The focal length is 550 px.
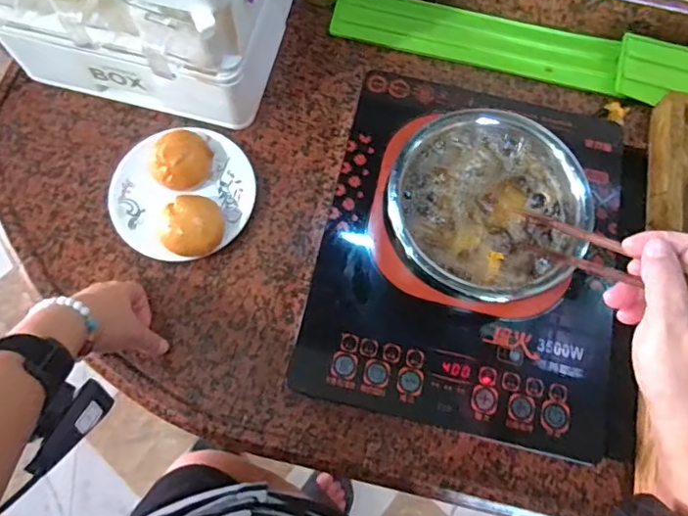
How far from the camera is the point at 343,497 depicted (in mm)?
1256

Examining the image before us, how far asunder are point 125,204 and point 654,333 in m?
0.520

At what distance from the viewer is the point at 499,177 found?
566mm

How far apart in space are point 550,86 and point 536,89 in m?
0.020

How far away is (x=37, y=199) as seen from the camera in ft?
2.015

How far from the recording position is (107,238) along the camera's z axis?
60.8cm

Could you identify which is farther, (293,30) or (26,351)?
(293,30)

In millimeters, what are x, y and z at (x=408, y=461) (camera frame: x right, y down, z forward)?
(64, 200, 558)

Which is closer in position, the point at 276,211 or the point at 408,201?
the point at 408,201

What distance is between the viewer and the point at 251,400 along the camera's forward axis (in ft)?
1.868

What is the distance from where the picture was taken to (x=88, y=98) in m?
0.654

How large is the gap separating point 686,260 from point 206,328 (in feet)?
1.450

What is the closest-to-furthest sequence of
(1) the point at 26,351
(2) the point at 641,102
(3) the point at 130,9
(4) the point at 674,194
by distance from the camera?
(1) the point at 26,351 < (3) the point at 130,9 < (4) the point at 674,194 < (2) the point at 641,102

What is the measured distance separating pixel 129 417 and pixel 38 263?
2.606 feet

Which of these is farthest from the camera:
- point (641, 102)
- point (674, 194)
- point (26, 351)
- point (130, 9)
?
point (641, 102)

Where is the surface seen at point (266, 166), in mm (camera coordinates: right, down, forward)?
(-90, -108, 635)

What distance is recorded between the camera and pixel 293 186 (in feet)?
2.080

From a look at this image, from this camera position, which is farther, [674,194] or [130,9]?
[674,194]

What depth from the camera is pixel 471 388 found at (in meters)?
0.560

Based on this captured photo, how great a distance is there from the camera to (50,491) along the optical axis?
1219 mm

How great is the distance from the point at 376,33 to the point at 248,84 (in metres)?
0.187

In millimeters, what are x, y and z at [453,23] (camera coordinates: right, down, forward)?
(143, -307, 689)

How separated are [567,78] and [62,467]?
125.2cm
